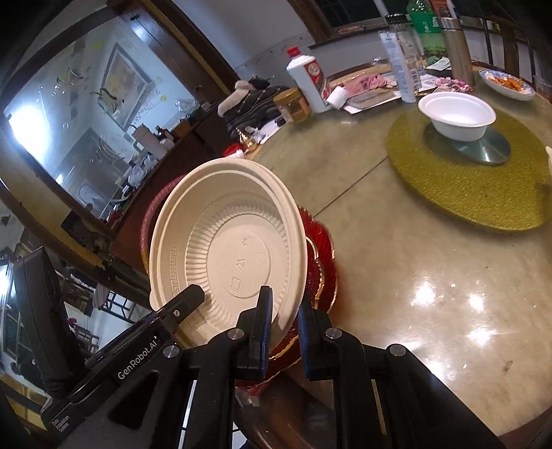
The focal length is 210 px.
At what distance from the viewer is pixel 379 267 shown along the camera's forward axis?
0.735ft

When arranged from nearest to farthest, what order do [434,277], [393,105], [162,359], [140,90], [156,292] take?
[162,359] → [156,292] → [434,277] → [393,105] → [140,90]

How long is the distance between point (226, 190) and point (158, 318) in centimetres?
11.0

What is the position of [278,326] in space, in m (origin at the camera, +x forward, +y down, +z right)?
(0.107, 0.047, -0.002)

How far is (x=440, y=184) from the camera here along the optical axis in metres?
0.21

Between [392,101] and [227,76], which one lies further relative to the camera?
[227,76]

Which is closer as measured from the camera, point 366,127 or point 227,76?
point 366,127

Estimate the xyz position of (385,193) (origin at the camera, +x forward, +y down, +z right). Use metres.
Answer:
(0.271, -0.063, 0.148)

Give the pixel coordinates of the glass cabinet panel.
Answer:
[69, 114]

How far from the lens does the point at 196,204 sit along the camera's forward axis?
17.5cm

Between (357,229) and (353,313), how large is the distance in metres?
0.11

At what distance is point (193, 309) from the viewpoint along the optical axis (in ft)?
0.50

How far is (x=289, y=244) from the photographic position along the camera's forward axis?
0.11 metres

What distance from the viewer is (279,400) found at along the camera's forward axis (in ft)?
0.62

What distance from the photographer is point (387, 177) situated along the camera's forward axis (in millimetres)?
283

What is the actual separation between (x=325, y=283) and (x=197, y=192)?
0.13 m

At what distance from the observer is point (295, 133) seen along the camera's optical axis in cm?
49.9

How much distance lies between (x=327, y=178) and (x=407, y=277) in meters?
0.22
